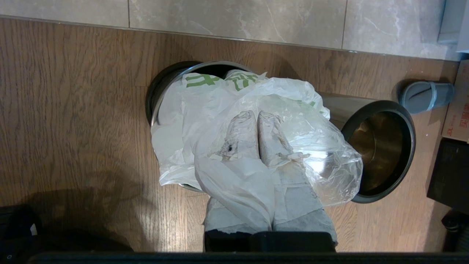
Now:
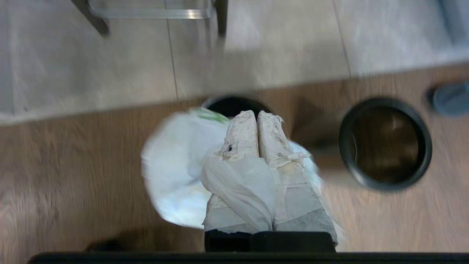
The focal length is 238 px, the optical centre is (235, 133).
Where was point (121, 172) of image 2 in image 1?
[36, 118]
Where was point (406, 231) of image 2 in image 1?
[338, 207]
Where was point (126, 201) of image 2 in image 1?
[45, 157]
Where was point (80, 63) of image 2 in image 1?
out of view
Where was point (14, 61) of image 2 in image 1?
out of view
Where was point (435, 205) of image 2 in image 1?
hidden
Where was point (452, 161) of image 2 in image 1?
hidden
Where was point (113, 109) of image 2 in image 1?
[18, 18]
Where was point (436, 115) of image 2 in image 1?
hidden
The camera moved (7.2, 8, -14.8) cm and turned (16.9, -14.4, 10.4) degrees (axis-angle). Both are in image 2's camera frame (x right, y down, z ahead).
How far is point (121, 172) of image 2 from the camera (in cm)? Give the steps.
Match in image 1: (36, 118)
Lens distortion: small
Corrected for the turn = (36, 118) rotated by (-16.9, 14.4, -10.4) degrees = (122, 214)
Disparity in y = 214 - 172 = 42 px
Pixels from centre = 214 - 133 = 81 px
Depth = (focal length · move down - pixels from centre · move ahead) / disparity = (238 · 8 - 81 · (-14.8)) / 42 = (1904 - (-1198.8)) / 42 = 3102.8 / 42 = 73.9 cm
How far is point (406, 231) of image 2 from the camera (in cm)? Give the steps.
Match in image 1: (338, 207)
Lens distortion: small
Corrected for the turn = (338, 207) rotated by (-16.9, 14.4, -10.4) degrees = (470, 283)
Disparity in x = 470 - 406 = 64 px
Pixels from centre = 470 - 235 = 235 px
Depth = (focal length · move right - pixels from centre · move ahead) / disparity = (238 · 7.2 - 235 · (-14.8)) / 64 = (1713.6 - (-3478)) / 64 = 5191.6 / 64 = 81.1 cm
